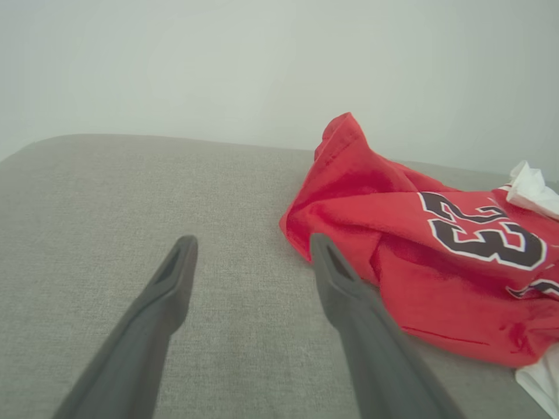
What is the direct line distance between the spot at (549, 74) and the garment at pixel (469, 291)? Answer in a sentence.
The distance of the spot at (549, 74) from the garment at pixel (469, 291) is about 66.6 centimetres.
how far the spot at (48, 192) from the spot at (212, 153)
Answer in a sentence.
The actual distance between the spot at (48, 192) and the spot at (212, 153) is close to 19.4 centimetres.
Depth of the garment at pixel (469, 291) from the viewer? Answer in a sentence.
The depth of the garment at pixel (469, 291) is 21.6 centimetres.
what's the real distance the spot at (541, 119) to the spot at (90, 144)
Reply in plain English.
Straight-line distance, the spot at (541, 119) to the spot at (90, 144): 89.4 centimetres.
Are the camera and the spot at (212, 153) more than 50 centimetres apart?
no
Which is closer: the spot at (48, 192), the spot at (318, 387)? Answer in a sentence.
Weighing the spot at (48, 192) against the spot at (318, 387) for camera distance, the nearer is the spot at (318, 387).
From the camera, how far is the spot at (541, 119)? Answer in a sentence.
The spot at (541, 119) is at a depth of 66.1 centimetres.
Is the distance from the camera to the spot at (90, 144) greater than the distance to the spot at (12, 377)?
yes
